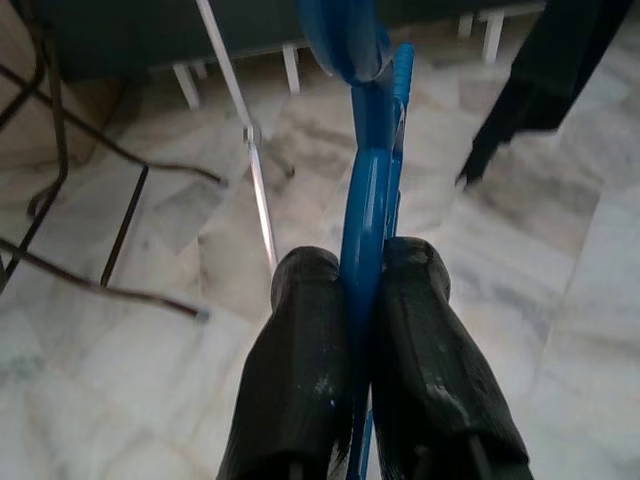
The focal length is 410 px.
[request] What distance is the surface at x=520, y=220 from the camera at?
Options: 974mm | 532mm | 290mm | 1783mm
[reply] 974mm
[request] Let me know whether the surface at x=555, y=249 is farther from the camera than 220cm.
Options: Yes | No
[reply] No
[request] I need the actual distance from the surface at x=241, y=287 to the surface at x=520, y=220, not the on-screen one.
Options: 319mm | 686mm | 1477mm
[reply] 686mm
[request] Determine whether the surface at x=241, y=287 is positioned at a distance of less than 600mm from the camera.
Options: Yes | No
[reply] No
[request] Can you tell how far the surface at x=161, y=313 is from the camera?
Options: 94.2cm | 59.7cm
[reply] 94.2cm
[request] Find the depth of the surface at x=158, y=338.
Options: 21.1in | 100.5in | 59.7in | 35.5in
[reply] 35.5in
